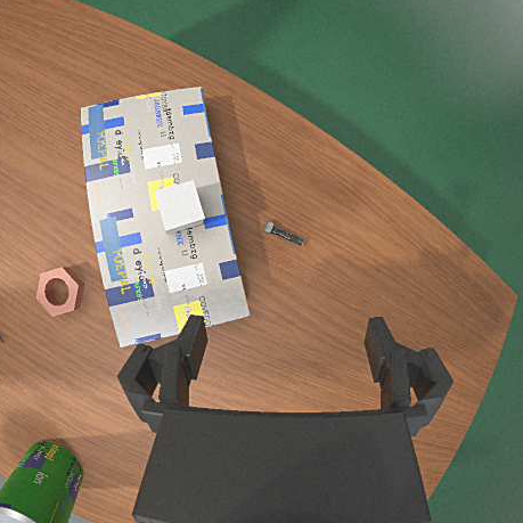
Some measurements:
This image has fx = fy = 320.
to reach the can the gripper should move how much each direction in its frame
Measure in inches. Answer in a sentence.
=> I can touch the can with my fingertips by moving 7.6 inches left, 5.3 inches down and 3.0 inches back.
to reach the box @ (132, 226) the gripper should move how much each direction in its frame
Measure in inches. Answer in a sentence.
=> I can touch the box @ (132, 226) with my fingertips by moving 4.9 inches left, 0.6 inches up and 3.8 inches forward.
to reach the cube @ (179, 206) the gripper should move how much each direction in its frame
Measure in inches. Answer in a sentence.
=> I can touch the cube @ (179, 206) with my fingertips by moving 3.1 inches left, 1.3 inches up and 3.5 inches forward.
